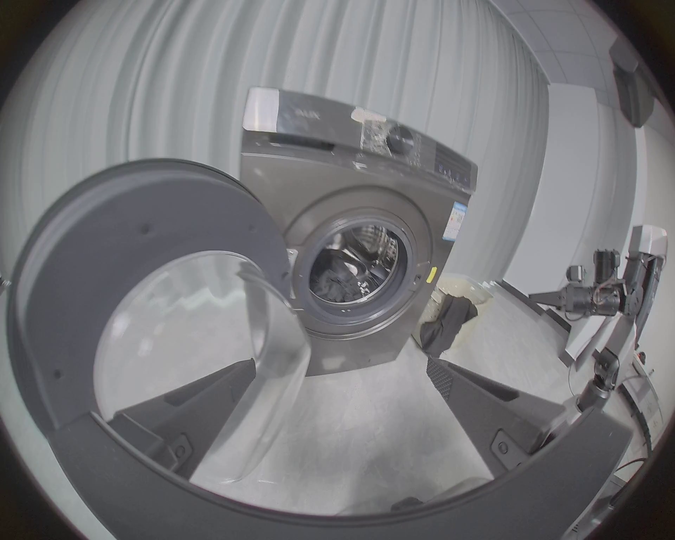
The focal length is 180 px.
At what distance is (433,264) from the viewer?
534 mm

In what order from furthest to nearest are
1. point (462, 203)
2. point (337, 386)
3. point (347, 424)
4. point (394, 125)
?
point (337, 386)
point (347, 424)
point (462, 203)
point (394, 125)

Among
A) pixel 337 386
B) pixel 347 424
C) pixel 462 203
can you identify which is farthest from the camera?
pixel 337 386

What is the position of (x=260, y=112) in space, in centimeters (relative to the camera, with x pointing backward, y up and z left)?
(-23.6, 26.7, 13.2)

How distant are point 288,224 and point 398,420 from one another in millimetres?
762

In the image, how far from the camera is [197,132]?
1.787 feet

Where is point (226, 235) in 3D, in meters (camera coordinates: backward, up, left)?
(-0.182, 0.038, 0.124)

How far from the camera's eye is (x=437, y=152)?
356 mm

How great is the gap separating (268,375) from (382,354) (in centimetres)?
53.6

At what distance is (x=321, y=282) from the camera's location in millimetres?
654

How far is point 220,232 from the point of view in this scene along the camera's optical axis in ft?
0.57

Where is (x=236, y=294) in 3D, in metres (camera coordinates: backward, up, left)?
(-0.229, -0.034, 0.139)

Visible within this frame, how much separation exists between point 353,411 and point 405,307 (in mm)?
433

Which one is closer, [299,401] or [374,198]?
[374,198]

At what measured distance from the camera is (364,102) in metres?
0.68

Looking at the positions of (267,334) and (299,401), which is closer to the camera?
(267,334)

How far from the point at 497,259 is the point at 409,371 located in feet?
6.08

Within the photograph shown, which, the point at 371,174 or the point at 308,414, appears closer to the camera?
the point at 371,174

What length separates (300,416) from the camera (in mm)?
518

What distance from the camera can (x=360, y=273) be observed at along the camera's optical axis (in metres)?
0.87

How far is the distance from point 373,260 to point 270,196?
2.014 feet

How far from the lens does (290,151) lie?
0.947ft

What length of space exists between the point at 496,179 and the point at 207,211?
1.89 m
